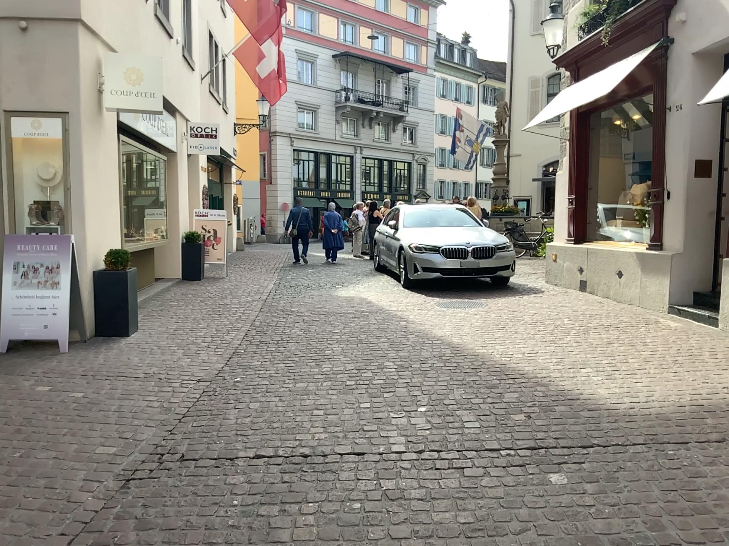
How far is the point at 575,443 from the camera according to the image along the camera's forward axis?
3.29 metres

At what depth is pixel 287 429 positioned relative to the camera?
3.74 metres

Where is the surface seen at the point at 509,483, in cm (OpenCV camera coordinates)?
(72, 100, 289)

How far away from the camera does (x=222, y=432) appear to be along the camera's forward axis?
3754 millimetres

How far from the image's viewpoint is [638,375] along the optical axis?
4441mm

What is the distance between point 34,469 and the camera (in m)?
3.21

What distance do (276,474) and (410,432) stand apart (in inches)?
34.4

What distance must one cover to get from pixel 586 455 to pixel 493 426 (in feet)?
1.99

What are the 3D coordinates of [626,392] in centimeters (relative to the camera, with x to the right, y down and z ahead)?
(180, 80, 408)

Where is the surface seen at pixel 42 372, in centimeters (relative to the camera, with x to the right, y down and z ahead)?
(-259, 81, 498)

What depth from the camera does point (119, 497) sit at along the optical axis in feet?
9.63

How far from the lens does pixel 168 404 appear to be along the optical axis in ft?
14.2

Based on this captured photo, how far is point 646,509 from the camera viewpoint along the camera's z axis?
102 inches

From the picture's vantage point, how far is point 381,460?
10.6ft

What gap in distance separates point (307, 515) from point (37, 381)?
309 centimetres
